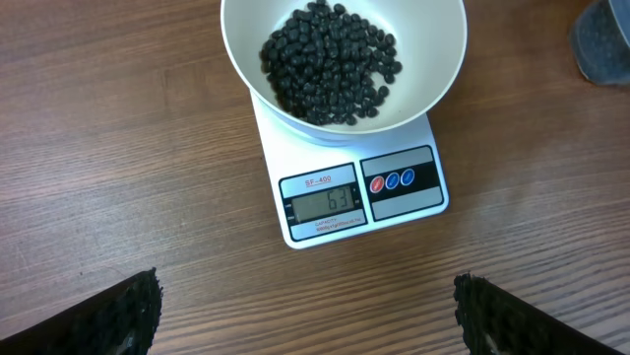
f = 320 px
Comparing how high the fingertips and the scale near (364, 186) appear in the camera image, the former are lower.
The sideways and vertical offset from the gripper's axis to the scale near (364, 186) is 42 millimeters right and 58 millimeters down.
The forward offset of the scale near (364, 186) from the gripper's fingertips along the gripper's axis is 178 millimeters.
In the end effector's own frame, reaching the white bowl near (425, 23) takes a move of 88 millimeters right, 72 millimeters up and 215 millimeters forward.
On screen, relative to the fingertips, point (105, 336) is lower.
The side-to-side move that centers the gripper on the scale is 42 millimeters right.
